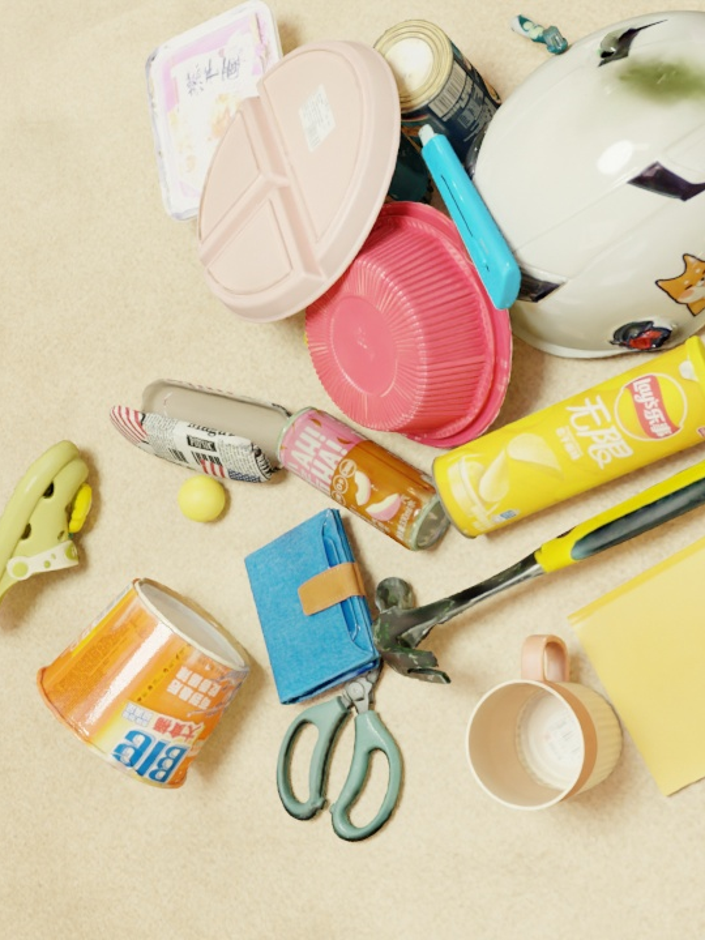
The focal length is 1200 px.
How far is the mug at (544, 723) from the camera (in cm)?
83.1
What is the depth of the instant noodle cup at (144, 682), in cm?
96.8
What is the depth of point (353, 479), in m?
0.920
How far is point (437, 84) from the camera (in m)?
0.900
